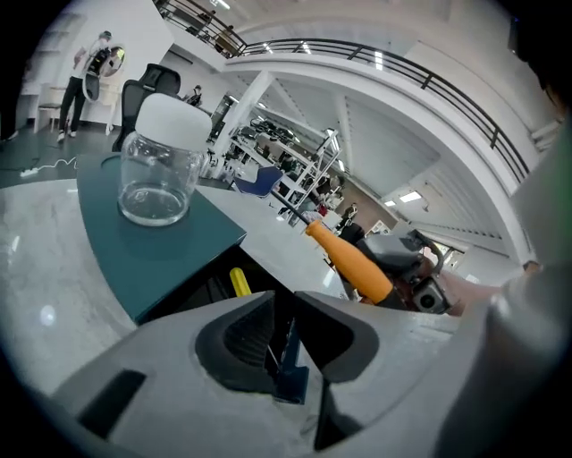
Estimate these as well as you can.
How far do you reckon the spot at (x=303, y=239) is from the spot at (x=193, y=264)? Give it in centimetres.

61.3 cm.

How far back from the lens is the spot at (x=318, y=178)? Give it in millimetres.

2225 mm.

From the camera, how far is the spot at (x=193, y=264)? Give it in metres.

0.101 m.

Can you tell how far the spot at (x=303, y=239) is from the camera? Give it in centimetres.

68.8 cm.

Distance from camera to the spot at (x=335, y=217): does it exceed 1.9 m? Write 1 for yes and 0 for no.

1

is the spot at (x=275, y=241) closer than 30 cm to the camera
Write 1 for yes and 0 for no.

0

